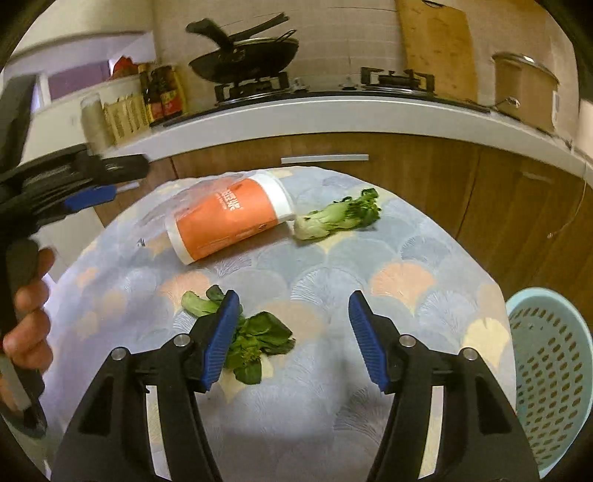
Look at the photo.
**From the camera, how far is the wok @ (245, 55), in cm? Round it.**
About 38 cm

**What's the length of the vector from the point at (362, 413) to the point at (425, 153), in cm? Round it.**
About 38 cm

